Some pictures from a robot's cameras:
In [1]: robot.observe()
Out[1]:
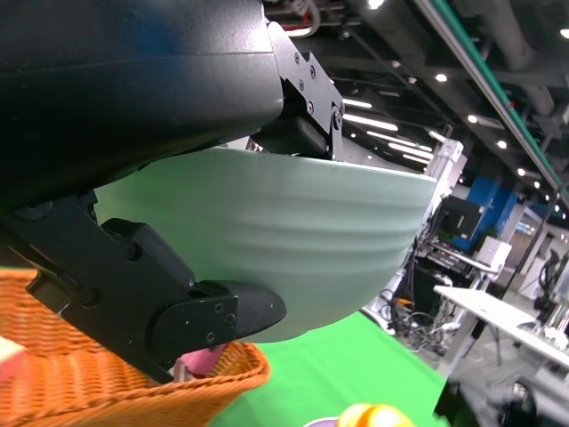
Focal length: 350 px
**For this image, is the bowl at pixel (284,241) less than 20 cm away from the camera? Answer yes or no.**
Yes.

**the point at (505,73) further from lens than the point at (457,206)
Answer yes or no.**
Yes.

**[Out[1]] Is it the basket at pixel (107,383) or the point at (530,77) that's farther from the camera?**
The point at (530,77).

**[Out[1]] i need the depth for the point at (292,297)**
11.1 cm.

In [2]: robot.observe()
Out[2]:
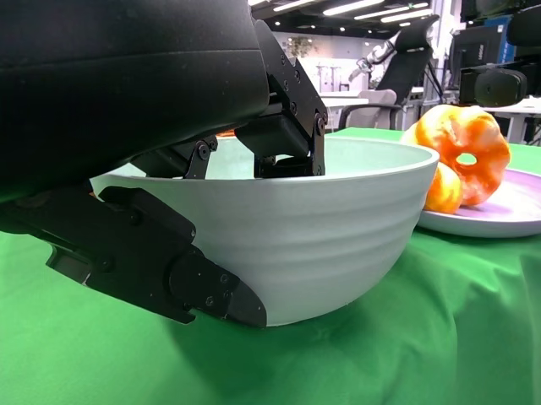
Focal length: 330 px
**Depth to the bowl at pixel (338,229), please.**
14.8 cm.

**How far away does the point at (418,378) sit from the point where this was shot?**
16.9 cm.

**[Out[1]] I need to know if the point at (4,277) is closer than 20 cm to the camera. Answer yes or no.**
No.

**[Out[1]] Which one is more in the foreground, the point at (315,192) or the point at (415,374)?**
The point at (315,192).

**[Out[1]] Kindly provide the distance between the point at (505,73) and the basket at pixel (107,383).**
509.6 cm.

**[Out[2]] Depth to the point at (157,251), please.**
10.4 cm.

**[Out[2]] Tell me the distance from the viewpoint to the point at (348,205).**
14.3 cm.

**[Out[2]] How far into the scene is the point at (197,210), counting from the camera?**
14.1 cm.

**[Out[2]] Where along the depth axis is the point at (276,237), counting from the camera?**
14.3 cm.

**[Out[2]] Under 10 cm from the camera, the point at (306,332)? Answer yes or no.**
No.

